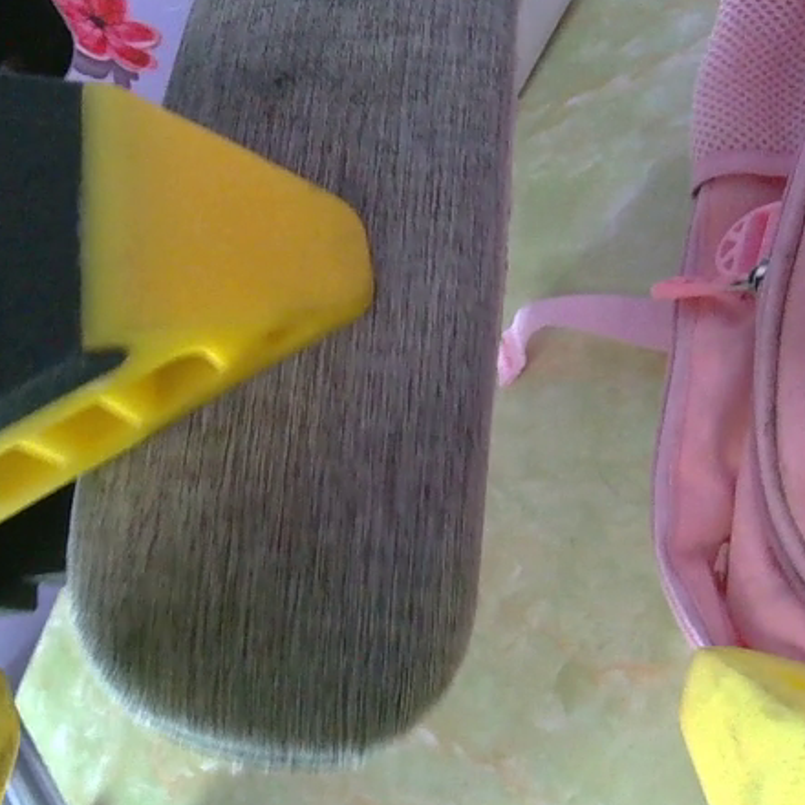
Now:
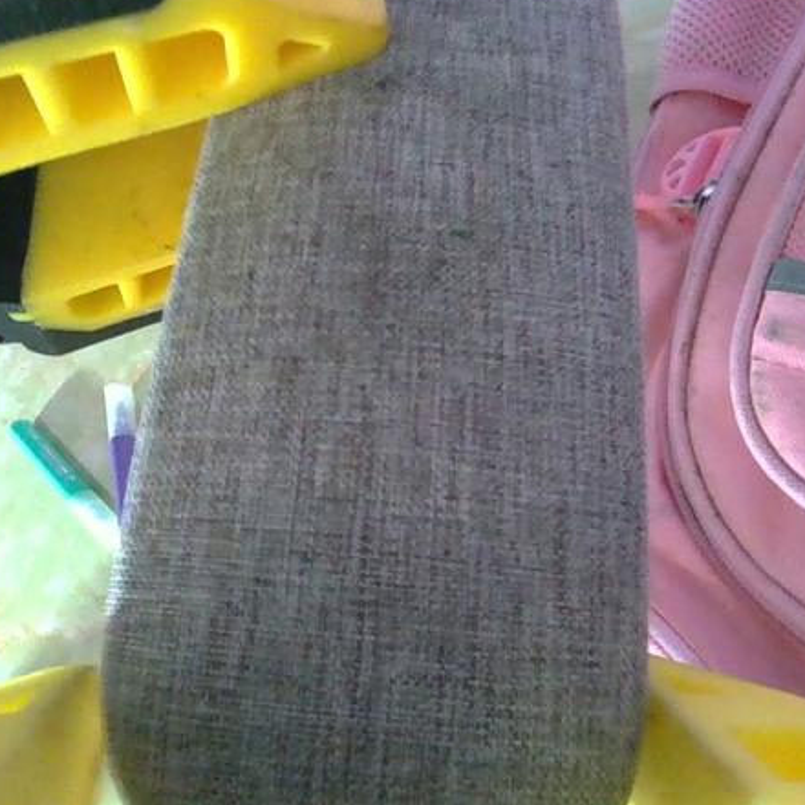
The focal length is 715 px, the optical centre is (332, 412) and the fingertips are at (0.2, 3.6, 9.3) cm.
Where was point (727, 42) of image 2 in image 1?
[752, 125]
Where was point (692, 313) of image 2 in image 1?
[769, 392]
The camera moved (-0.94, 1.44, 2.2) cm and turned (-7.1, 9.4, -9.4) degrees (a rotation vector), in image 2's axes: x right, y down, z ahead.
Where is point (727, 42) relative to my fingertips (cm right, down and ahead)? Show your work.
Same point in image 1: (752, 125)
Lens distortion: small
Corrected for the turn = (752, 125) rotated by (7.1, -9.4, 9.4) degrees = (669, 109)
Parallax in y = 109 - 42 = 67 px
Pixels from centre = 109 - 412 = -303 px
Depth = (focal length * move down - pixels from centre * move ahead) / parallax = (715 * 1.44 - (-303) * 2.2) / 67 = (1029.6 - (-666.6)) / 67 = 1696.2 / 67 = 25.3 cm
Right of the camera ≈ 14.1 cm
Down from the camera ≈ -13.2 cm
Offset = (right, down, depth) - fingertips = (14.1, -13.2, 25.3) - (0.2, 3.6, 9.3) = (13.9, -16.8, 16.0) cm
Between the fingers? no
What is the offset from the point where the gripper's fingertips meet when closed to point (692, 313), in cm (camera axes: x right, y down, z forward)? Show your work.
Same point in image 1: (769, 392)
Lens distortion: small
Corrected for the turn = (769, 392) rotated by (7.1, -9.4, 9.4) degrees = (628, 366)
Parallax in x = 628 - 692 = -64 px
Pixels from centre = 628 - 332 = 296 px
Depth = (focal length * move right - pixels from centre * move ahead) / parallax = (715 * (-0.94) - 296 * 2.2) / (-64) = (-672.1 - 651.2) / (-64) = -1323.3 / (-64) = 20.7 cm
Right of the camera = (x - centre x) * depth / focal length = (692 - 332) * 20.7 / 715 = 10.4 cm
Down from the camera = (y - centre y) * depth / focal length = (313 - 412) * 20.7 / 715 = -2.9 cm
Offset = (right, down, depth) - fingertips = (10.4, -2.9, 20.7) - (0.2, 3.6, 9.3) = (10.2, -6.5, 11.4) cm
Between the fingers? no
